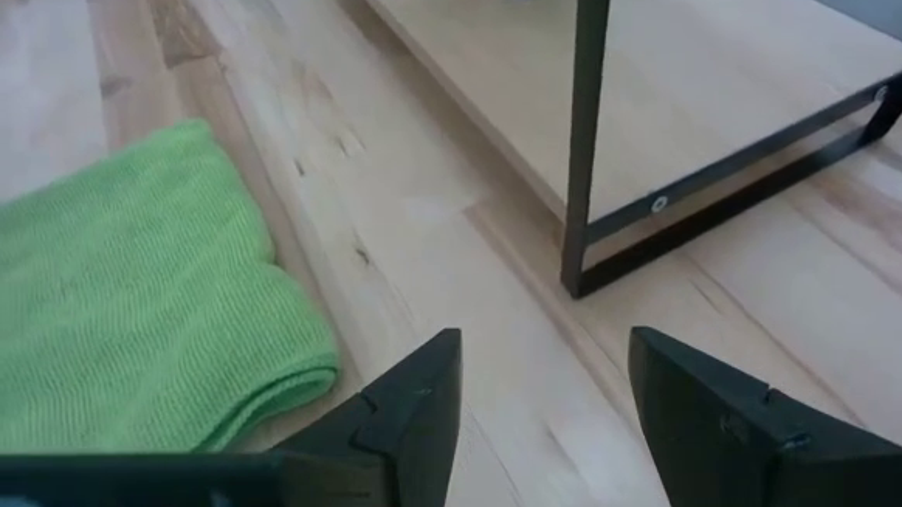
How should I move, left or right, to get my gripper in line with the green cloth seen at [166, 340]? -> left
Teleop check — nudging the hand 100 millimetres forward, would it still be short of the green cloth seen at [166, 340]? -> no
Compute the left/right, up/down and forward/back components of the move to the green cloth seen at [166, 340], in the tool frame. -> 140 millimetres to the left, then 43 millimetres down, then 76 millimetres forward
